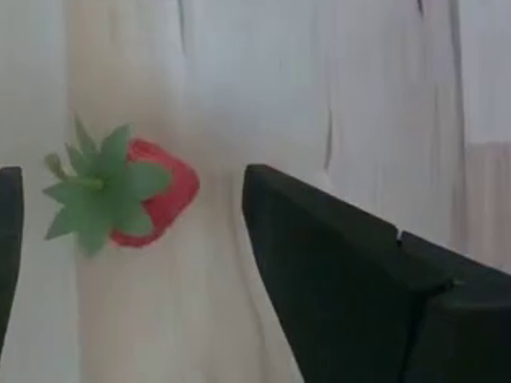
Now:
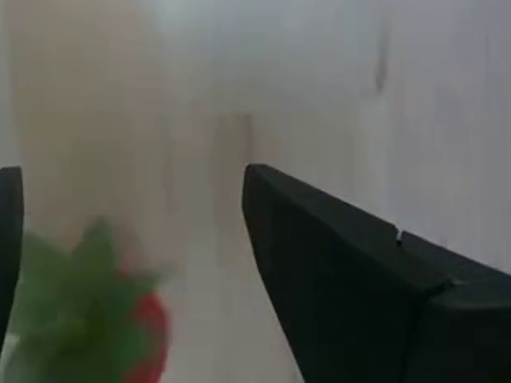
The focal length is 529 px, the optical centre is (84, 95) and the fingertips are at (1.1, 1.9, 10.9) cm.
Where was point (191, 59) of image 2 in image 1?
[194, 127]
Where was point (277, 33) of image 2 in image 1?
[254, 113]
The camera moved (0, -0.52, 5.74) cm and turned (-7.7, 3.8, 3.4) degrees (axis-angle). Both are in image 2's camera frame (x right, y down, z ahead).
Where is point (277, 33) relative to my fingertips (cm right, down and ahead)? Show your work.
Same point in image 1: (254, 113)
Lens distortion: small
Corrected for the turn = (254, 113) rotated by (7.7, -3.8, -3.4) degrees = (216, 33)
Parallax in x = 216 - 277 = -61 px
Pixels from centre = 216 - 84 = 132 px
Depth = (focal length × move right - pixels from centre × move ahead) / parallax = (529 × 0 - 132 × 5.74) / (-61) = (0 - 757.68) / (-61) = -757.68 / (-61) = 12.4 cm
Right of the camera = (x - centre x) × depth / focal length = (277 - 84) × 12.4 / 529 = 4.5 cm
Down from the camera = (y - centre y) × depth / focal length = (33 - 95) × 12.4 / 529 = -1.5 cm
Offset = (right, down, depth) - fingertips = (4.5, -1.5, 12.4) - (1.1, 1.9, 10.9) = (3.4, -3.4, 1.5) cm
Between the fingers? no
